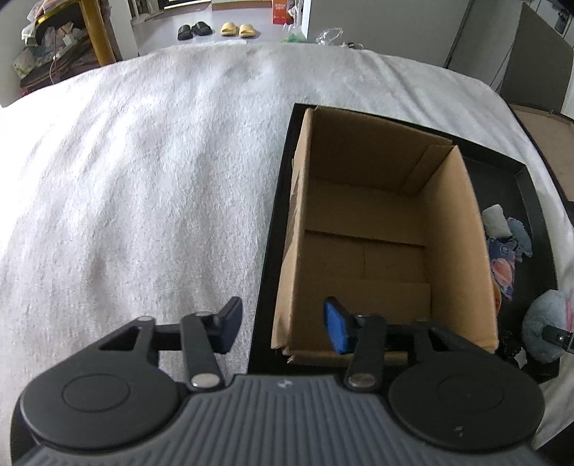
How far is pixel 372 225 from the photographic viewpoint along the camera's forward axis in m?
0.254

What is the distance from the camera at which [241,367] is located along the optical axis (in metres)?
0.200

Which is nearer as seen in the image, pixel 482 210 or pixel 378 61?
pixel 482 210

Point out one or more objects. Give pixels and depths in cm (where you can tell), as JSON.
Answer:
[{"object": "white fleece cover", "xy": [143, 179], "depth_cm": 29.1}, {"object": "plush", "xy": [537, 313]}, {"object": "tissue pack", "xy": [504, 272], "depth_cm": 22.6}]

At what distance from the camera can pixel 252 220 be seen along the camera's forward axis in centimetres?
26.4

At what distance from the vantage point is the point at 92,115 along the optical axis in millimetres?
370

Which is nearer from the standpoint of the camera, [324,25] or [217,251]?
[217,251]

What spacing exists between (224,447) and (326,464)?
0.064ft

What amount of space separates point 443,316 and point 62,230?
17.27 inches

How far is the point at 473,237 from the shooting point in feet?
0.567

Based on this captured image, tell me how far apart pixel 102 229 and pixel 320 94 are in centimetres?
37.6

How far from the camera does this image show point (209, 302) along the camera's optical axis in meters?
0.225

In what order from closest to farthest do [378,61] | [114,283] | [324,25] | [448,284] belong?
[448,284] < [114,283] < [378,61] < [324,25]

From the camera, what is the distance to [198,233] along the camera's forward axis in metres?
0.255

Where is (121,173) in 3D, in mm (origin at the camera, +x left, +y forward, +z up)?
(217, 298, 86)

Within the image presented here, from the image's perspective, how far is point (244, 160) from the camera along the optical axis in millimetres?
305

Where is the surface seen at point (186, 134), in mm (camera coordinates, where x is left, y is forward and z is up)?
(135, 330, 142)

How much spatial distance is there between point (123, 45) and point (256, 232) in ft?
5.568
